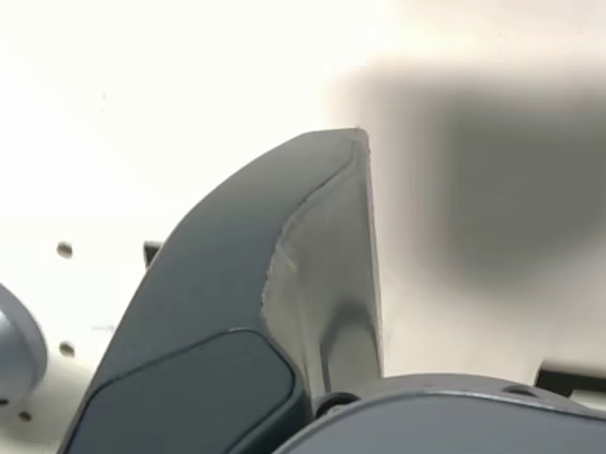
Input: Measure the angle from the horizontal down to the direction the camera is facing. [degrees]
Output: roughly 56 deg
